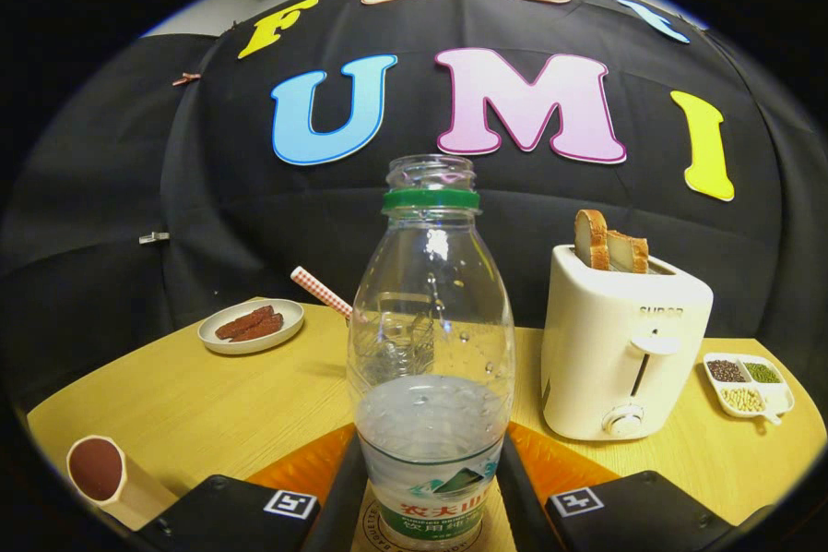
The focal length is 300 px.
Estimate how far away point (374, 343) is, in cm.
9.4
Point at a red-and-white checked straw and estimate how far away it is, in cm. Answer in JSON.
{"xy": [301, 275], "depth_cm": 22.4}
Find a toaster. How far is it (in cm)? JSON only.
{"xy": [624, 317], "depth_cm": 16.8}
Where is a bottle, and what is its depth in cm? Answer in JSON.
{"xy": [431, 342], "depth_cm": 9.0}
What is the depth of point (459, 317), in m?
0.091
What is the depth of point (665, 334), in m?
0.161
